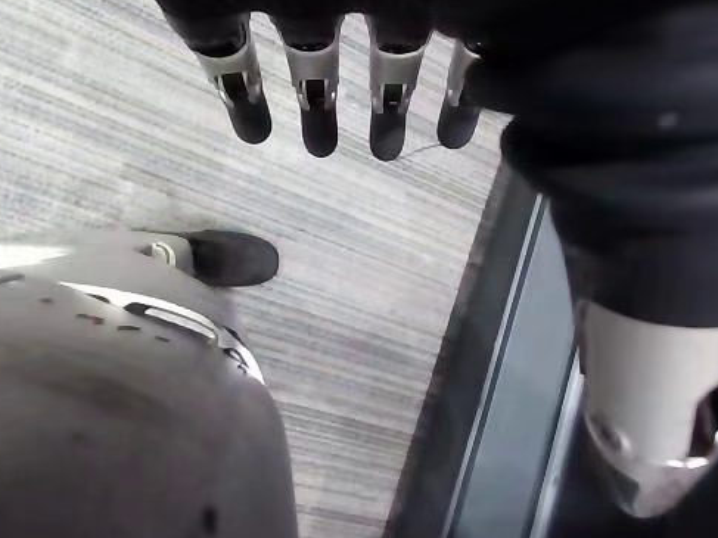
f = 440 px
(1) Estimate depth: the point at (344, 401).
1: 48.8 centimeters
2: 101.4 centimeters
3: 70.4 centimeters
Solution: 1
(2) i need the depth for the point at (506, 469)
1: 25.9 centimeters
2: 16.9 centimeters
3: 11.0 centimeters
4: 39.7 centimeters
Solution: 4
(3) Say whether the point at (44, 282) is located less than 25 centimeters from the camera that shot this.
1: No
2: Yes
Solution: 2
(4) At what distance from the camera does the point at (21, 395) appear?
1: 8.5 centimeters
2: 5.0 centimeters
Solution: 1
